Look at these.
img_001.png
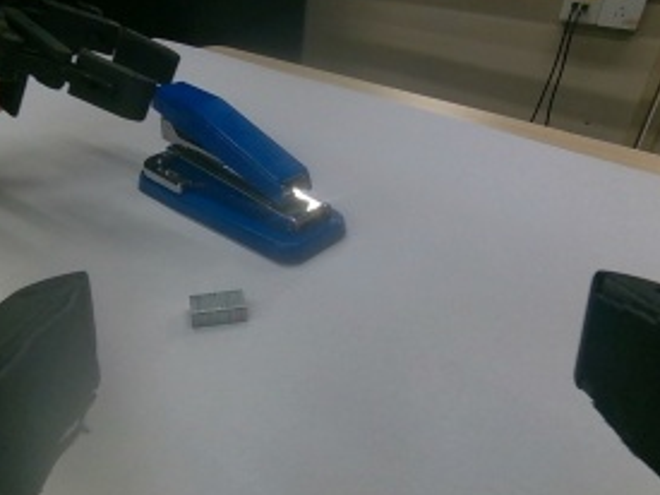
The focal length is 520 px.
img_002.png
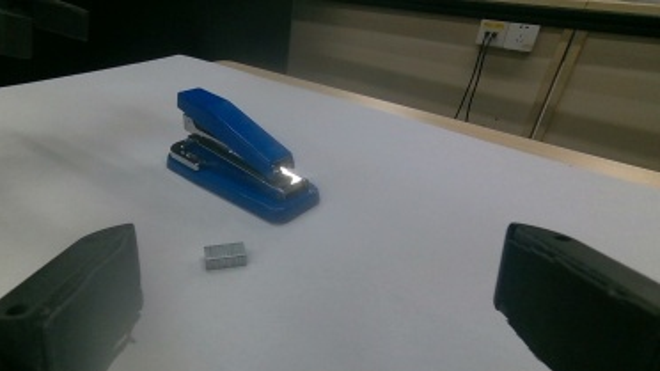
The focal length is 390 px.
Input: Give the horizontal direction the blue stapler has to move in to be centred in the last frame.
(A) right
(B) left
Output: A
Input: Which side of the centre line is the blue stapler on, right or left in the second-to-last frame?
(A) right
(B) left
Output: B
